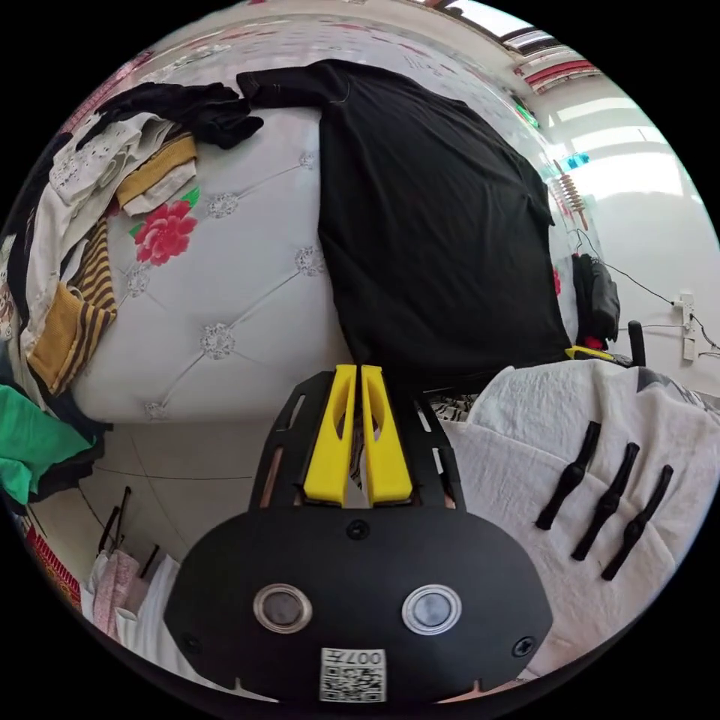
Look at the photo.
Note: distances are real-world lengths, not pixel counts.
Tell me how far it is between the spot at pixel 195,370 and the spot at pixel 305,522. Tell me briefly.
About 17.6 cm.
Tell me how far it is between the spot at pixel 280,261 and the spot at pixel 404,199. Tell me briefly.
About 16.0 cm.
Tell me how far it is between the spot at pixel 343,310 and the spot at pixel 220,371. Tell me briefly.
About 12.6 cm.
